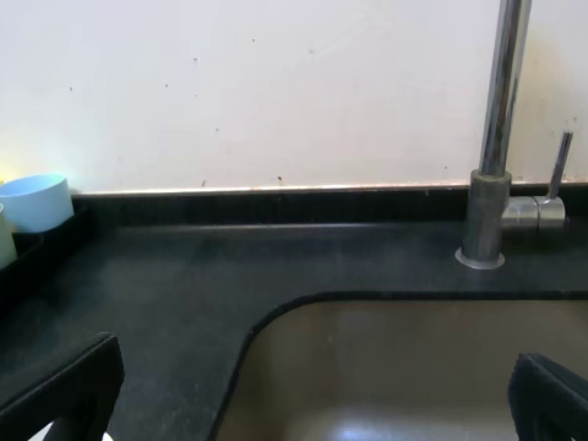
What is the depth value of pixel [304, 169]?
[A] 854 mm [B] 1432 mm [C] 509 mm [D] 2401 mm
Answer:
[C]
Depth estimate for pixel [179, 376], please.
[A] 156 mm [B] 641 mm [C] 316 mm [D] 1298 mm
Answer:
[C]
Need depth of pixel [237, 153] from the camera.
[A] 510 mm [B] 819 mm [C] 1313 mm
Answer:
[A]
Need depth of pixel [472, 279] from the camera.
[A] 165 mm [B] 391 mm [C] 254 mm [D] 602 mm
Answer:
[B]
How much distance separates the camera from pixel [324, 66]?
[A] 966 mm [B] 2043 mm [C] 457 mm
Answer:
[C]
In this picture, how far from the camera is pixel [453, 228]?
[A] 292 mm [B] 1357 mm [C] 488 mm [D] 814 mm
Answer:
[C]
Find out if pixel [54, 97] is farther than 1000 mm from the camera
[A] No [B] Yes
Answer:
[A]
